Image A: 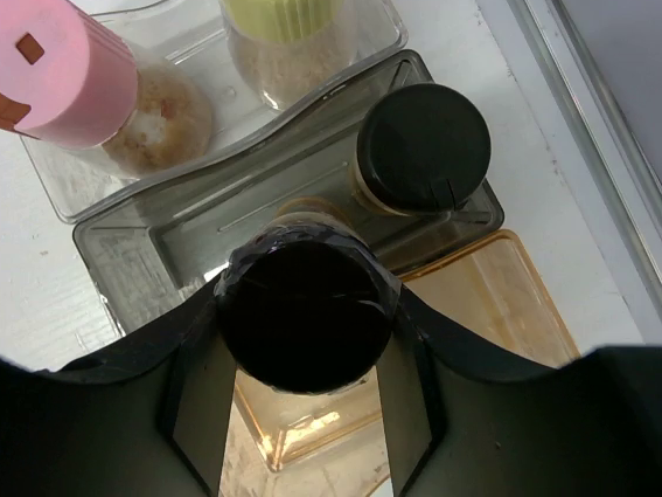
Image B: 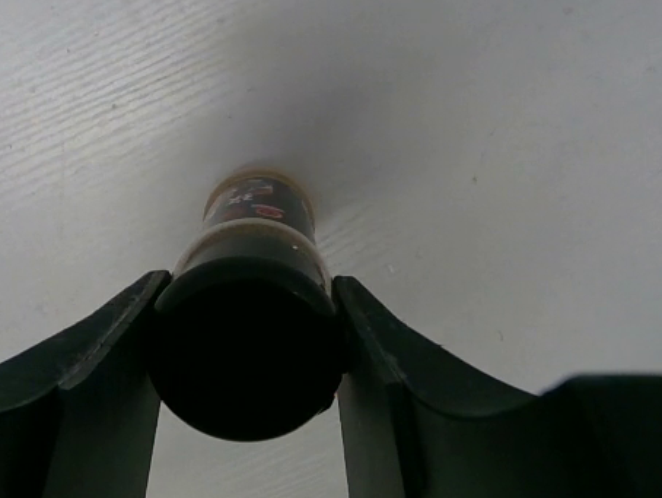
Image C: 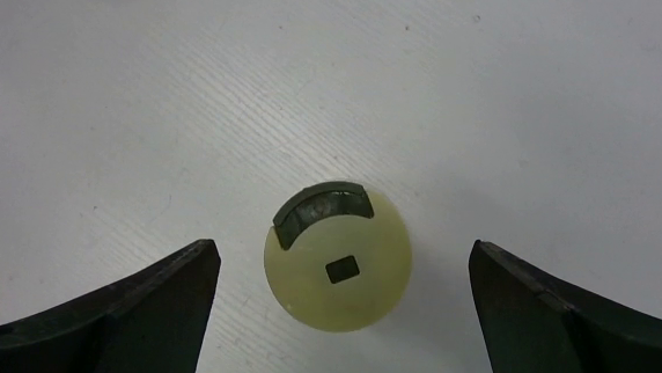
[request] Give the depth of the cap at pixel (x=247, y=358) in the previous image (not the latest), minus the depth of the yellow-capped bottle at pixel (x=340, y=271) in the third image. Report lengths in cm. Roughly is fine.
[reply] -3cm
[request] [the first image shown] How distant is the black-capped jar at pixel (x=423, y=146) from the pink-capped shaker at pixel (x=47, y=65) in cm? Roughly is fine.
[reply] Roughly 12cm
